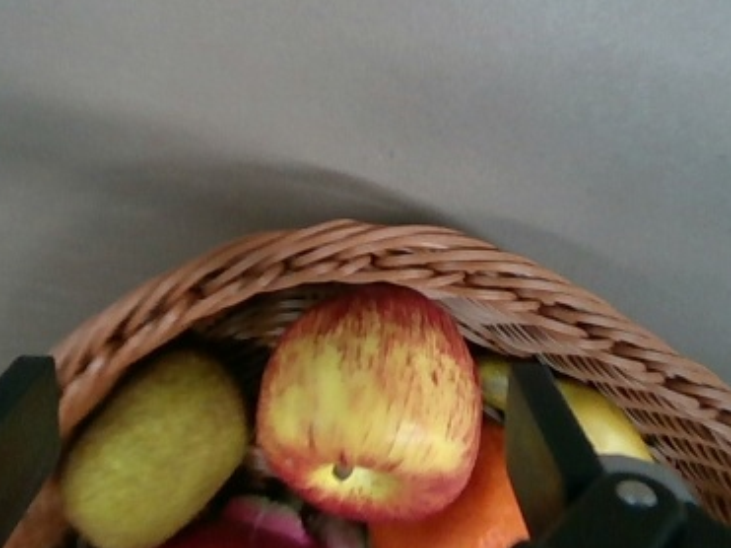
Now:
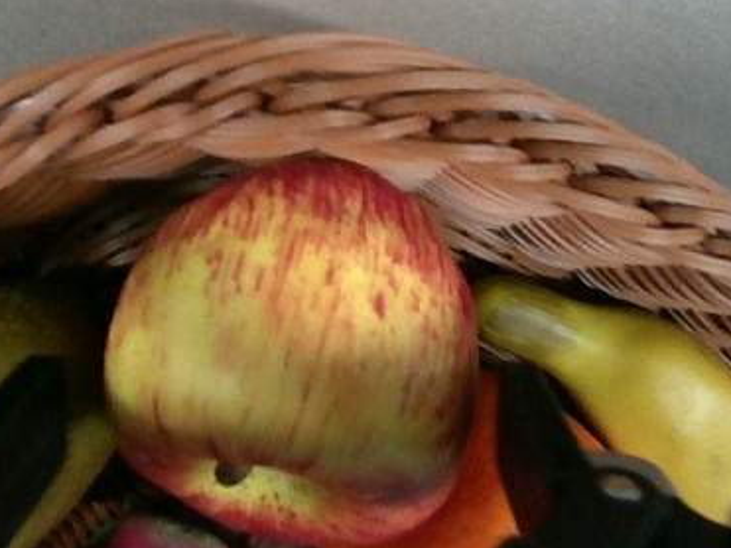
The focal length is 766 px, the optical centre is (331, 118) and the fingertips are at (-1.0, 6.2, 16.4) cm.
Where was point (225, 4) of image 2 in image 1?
[321, 172]
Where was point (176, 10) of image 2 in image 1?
[289, 175]
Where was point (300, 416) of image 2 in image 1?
[394, 439]
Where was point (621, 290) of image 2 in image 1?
[564, 368]
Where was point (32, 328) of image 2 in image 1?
[205, 379]
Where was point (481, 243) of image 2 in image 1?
[475, 332]
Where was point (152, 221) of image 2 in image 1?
[264, 312]
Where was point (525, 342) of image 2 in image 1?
[501, 399]
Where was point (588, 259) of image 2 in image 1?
[544, 348]
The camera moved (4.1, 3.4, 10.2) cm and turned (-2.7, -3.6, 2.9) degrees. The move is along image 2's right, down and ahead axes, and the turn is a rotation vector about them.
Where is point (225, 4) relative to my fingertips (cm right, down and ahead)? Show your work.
Same point in image 1: (321, 172)
Lens distortion: small
Corrected for the turn = (321, 172) rotated by (2.7, 3.6, -2.9) degrees = (371, 135)
Disparity in x = 371 - 225 = 146 px
Pixels from centre = 371 - 331 = 40 px
Depth = (focal length * move right - pixels from centre * move ahead) / disparity = (766 * 4.1 - 40 * 10.2) / 146 = (3140.6 - 408) / 146 = 2732.6 / 146 = 18.7 cm
Right of the camera = (x - centre x) * depth / focal length = (225 - 331) * 18.7 / 766 = -2.6 cm
Down from the camera = (y - centre y) * depth / focal length = (4 - 118) * 18.7 / 766 = -2.8 cm
Offset = (right, down, depth) - fingertips = (-2.6, -2.8, 18.7) - (-1.0, 6.2, 16.4) = (-1.6, -9.0, 2.3) cm
Would the fingertips close on that exact spot? no
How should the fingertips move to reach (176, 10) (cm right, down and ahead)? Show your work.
Same point in image 1: (289, 175)
Lens distortion: small
Corrected for the turn = (289, 175) rotated by (2.7, 3.6, -2.9) degrees = (339, 140)
Disparity in x = 339 - 176 = 163 px
Pixels from centre = 339 - 331 = 8 px
Depth = (focal length * move right - pixels from centre * move ahead) / disparity = (766 * 4.1 - 8 * 10.2) / 163 = (3140.6 - 81.6) / 163 = 3059 / 163 = 18.8 cm
Right of the camera = (x - centre x) * depth / focal length = (176 - 331) * 18.8 / 766 = -3.8 cm
Down from the camera = (y - centre y) * depth / focal length = (10 - 118) * 18.8 / 766 = -2.7 cm
Offset = (right, down, depth) - fingertips = (-3.8, -2.7, 18.8) - (-1.0, 6.2, 16.4) = (-2.8, -8.9, 2.4) cm
Would the fingertips close on that exact spot? no
